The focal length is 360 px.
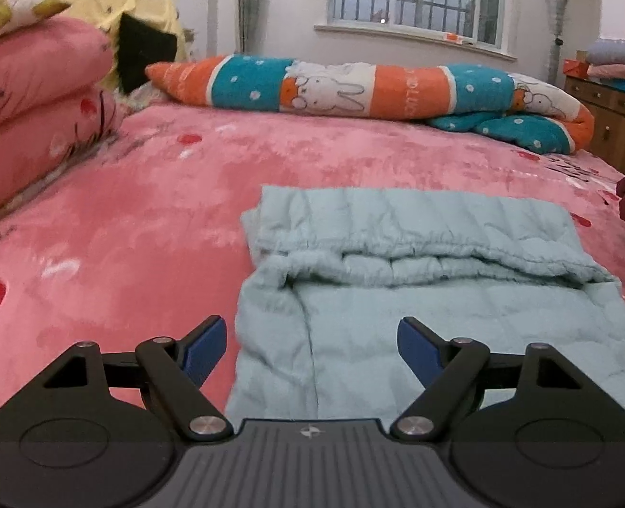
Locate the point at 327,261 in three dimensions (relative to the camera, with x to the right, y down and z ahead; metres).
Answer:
(0.012, 0.007, 0.297)

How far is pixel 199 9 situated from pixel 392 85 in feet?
6.007

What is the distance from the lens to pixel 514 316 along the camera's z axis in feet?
0.857

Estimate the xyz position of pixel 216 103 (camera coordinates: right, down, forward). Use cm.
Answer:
(-30.7, -47.4, 102.4)

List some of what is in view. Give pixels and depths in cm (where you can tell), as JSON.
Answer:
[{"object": "pink bed", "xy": [142, 202], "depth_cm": 49.1}, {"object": "pale green garment", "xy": [429, 297], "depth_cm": 28.2}, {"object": "pink pillows", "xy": [14, 92]}]

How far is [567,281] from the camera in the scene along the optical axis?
1.038 feet

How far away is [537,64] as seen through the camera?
1.953 m

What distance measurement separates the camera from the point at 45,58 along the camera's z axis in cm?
43.3

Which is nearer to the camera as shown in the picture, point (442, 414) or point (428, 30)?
point (442, 414)

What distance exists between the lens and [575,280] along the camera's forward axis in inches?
12.09

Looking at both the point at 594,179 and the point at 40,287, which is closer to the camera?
the point at 40,287

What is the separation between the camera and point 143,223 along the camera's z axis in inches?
17.11

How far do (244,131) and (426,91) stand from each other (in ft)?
1.765

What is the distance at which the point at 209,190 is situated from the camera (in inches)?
21.02

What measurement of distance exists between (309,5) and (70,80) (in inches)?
84.43

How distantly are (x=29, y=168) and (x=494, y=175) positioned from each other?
2.942 feet

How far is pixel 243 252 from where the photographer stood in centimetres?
38.7

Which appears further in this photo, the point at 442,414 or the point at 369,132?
the point at 369,132
